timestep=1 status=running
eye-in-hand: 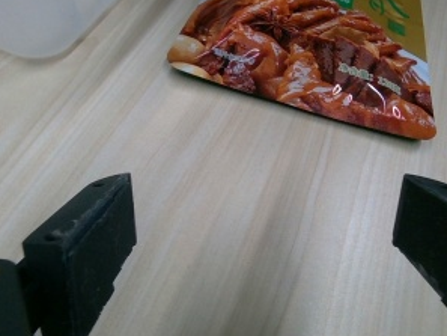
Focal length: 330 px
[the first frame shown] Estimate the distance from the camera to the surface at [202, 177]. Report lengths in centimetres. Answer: 16.4
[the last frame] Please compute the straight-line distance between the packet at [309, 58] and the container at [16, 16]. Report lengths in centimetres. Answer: 18.2
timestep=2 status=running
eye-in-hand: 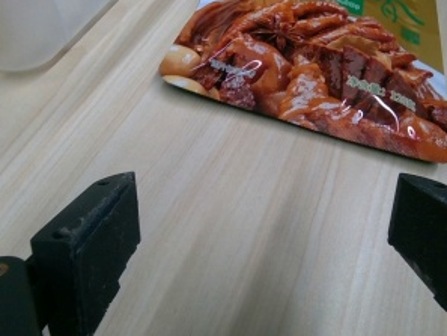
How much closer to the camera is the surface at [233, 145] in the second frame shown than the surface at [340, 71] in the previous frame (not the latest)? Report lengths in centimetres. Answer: 2.7
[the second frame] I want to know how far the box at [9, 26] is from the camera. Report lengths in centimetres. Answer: 14.3
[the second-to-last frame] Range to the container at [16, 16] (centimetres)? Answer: 20.4
